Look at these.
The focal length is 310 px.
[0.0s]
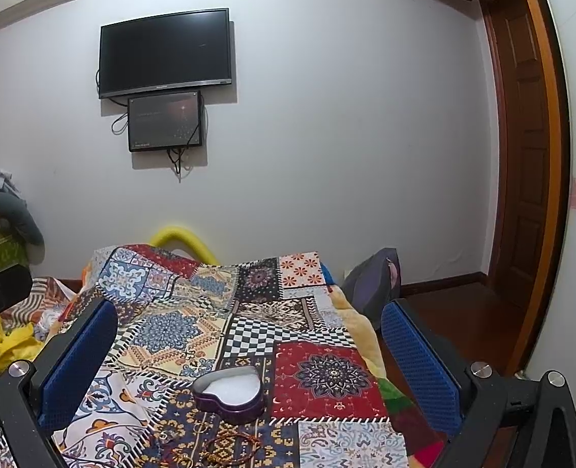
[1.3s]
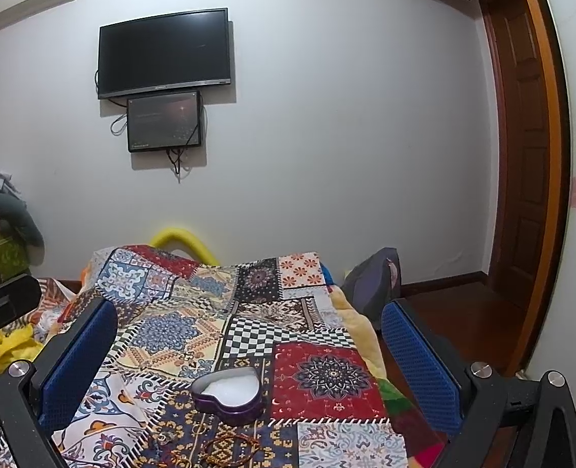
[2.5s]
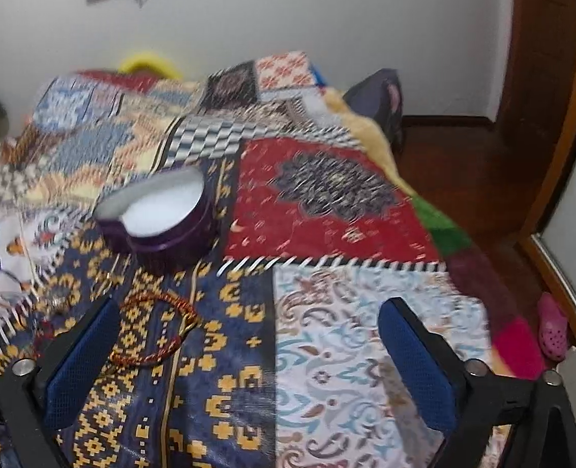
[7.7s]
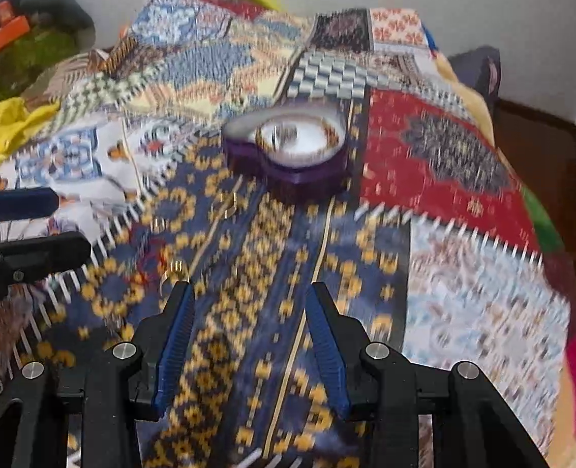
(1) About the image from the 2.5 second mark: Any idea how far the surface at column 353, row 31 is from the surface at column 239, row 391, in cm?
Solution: About 158.5 centimetres.
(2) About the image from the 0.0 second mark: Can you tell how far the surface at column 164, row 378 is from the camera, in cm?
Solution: About 43.3 centimetres.
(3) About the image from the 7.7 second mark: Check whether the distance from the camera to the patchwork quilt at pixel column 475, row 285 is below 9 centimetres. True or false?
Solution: False.
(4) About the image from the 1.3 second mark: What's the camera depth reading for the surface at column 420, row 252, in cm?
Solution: About 188.6 centimetres.
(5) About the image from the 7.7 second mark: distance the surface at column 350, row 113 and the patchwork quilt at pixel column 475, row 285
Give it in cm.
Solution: About 19.9 centimetres.
